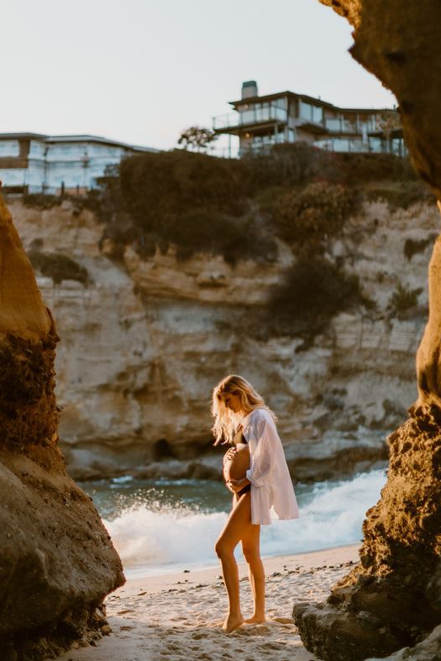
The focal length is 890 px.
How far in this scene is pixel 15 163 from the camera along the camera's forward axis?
32273mm

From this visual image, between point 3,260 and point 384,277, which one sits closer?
point 3,260

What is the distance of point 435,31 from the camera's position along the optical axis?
11.6 ft

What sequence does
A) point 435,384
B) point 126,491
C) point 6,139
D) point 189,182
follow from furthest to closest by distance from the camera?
point 6,139 → point 189,182 → point 126,491 → point 435,384

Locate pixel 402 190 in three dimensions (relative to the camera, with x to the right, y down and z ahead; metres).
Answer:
(5.01, -3.84, 24.35)

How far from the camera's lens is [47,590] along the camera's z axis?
475cm

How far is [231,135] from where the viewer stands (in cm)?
3759

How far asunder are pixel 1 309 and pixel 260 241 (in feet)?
61.2

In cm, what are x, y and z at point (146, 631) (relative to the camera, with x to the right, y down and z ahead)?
(-49, 198, 597)

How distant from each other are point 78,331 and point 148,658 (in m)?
18.9

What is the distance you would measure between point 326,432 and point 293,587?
49.1ft

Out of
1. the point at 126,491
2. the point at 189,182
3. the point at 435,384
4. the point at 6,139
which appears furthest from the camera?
the point at 6,139

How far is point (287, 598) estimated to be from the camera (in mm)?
7397

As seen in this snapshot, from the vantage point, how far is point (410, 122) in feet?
12.0

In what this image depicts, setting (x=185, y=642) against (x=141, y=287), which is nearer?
(x=185, y=642)

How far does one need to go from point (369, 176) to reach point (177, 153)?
18.6 feet

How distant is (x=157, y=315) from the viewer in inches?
942

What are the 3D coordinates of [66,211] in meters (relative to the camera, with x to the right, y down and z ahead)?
(-4.29, -3.32, 24.45)

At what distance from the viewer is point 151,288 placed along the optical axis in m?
24.0

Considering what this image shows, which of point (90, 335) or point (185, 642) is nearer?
point (185, 642)

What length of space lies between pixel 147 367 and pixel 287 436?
414 centimetres

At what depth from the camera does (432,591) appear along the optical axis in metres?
3.81

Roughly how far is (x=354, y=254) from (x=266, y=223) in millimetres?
2527
